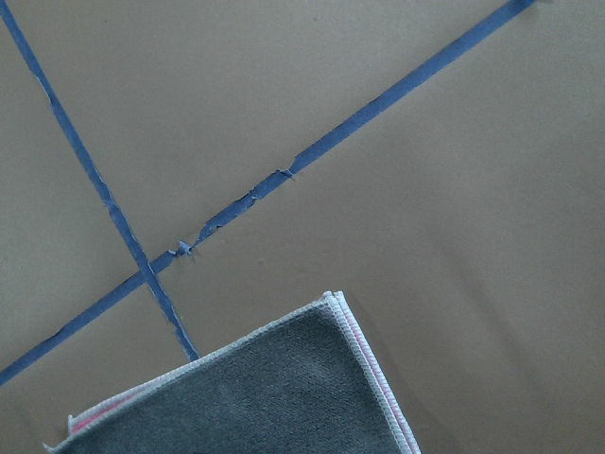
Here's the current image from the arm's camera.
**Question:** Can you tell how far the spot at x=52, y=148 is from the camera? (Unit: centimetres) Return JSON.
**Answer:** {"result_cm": 35.6}

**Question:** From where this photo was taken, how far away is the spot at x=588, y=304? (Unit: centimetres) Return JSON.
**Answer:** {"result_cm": 24.9}

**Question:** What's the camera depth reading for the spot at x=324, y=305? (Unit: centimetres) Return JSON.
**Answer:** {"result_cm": 28.4}

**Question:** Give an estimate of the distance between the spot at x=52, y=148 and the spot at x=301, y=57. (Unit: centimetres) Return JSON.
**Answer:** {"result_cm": 21.7}

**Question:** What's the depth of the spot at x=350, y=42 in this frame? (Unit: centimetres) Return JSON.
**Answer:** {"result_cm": 29.1}

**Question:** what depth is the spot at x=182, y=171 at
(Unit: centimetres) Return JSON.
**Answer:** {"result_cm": 32.2}

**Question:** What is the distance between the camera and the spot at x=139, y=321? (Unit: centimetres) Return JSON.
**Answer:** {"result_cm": 32.8}

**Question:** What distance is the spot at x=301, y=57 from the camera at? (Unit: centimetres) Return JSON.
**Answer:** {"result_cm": 30.0}

